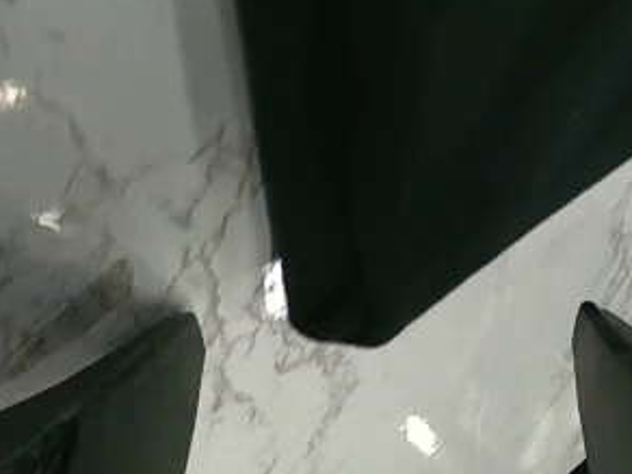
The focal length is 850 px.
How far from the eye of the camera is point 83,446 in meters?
0.096

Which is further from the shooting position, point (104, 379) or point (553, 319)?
point (553, 319)

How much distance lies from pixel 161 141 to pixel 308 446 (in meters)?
0.114

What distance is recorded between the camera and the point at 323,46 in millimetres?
118

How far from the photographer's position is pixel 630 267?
308 mm

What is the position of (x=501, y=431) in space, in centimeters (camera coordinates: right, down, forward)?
(7.0, 7.4, 31.9)

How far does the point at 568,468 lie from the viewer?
43.2cm

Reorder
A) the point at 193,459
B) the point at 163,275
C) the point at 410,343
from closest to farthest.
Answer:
the point at 163,275, the point at 193,459, the point at 410,343

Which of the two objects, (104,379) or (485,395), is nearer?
(104,379)

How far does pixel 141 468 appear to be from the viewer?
4.62 inches

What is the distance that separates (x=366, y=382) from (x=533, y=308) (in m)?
0.075

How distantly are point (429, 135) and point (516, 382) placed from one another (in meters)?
0.183

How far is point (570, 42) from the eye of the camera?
146mm

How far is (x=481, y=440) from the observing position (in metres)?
0.307

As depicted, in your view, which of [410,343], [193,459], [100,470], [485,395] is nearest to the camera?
[100,470]

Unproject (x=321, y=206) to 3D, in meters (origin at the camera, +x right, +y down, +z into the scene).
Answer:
(0.001, -0.005, 0.139)

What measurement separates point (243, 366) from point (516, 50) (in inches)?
3.25

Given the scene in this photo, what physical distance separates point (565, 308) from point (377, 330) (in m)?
0.147

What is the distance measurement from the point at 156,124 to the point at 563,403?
279 millimetres

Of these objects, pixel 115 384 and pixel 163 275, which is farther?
pixel 163 275

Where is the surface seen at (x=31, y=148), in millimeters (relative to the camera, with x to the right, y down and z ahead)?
(-36, -11, 112)

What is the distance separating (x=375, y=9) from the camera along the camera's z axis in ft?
0.375

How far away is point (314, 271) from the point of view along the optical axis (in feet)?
0.486
